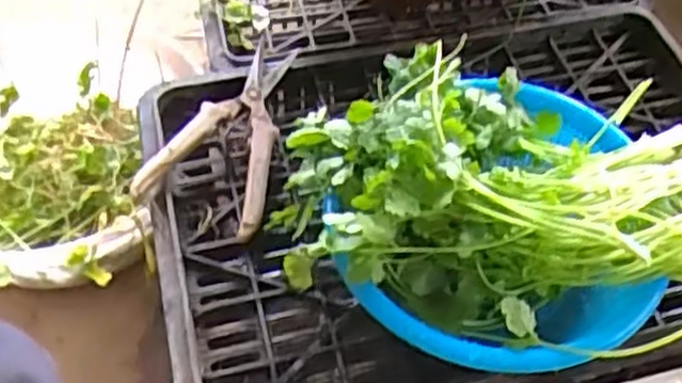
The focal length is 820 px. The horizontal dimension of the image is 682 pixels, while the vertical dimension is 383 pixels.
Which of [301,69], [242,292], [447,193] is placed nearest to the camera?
[447,193]

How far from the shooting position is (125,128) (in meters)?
0.89

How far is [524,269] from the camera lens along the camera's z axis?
485 mm

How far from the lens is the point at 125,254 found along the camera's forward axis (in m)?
0.84

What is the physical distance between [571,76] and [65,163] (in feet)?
1.71

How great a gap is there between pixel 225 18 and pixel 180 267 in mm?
304

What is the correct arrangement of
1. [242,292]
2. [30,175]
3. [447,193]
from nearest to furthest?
[447,193]
[242,292]
[30,175]

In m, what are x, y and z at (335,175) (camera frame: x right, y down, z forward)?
(-0.003, -0.010, 0.522)

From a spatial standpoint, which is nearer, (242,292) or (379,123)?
(379,123)

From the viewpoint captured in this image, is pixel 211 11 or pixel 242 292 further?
pixel 211 11

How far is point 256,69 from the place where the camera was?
68.0 cm

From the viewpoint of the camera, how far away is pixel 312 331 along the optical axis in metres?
0.57

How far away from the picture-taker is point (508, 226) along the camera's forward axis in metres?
0.48

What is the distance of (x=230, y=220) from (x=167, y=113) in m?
0.13

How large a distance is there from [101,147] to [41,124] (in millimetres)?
100

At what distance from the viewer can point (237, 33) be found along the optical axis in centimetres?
78.3

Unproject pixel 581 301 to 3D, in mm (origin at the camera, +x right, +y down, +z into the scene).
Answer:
(162, 74, 546)

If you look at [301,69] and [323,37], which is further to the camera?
[323,37]

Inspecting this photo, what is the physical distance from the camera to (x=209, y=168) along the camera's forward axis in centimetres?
65.6

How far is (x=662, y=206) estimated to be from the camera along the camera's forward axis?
0.50m

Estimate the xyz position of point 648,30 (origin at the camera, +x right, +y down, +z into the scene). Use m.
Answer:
(0.282, -0.148, 0.734)

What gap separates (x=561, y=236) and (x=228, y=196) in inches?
10.55

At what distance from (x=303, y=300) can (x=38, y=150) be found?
449 millimetres
